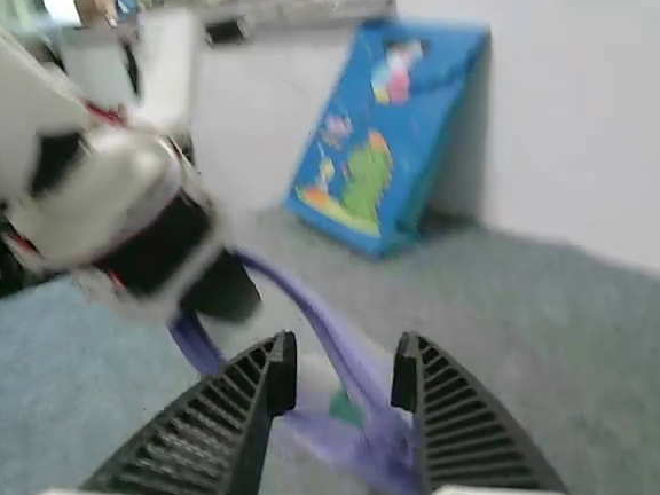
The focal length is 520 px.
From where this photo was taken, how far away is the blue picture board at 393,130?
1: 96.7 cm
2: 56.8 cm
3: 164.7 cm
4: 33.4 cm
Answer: 2
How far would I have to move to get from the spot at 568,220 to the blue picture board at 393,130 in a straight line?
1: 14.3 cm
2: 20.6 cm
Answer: 2
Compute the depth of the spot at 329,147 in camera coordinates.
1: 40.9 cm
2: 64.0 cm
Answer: 2
